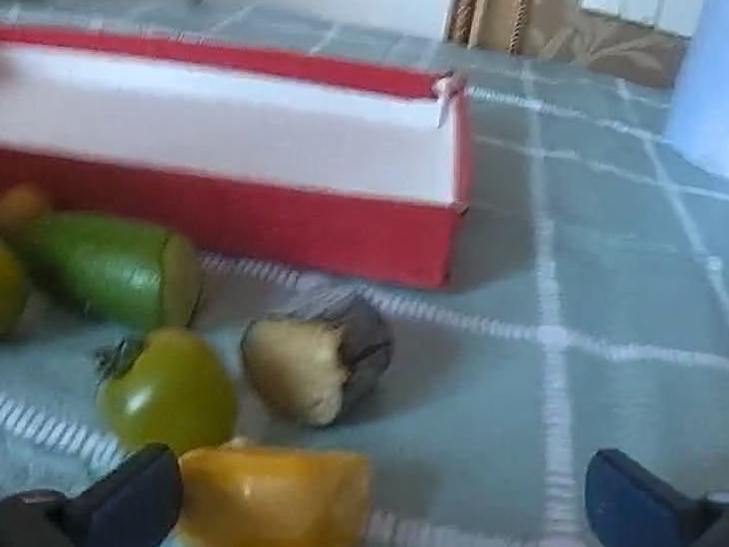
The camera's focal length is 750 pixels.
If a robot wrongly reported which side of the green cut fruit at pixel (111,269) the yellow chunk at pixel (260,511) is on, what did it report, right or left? left
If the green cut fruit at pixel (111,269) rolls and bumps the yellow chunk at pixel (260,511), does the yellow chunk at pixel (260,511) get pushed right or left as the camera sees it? right
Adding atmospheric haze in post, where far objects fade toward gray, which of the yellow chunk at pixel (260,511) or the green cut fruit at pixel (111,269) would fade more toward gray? the green cut fruit
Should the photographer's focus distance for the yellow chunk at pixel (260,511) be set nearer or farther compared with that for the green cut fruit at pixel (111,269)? nearer
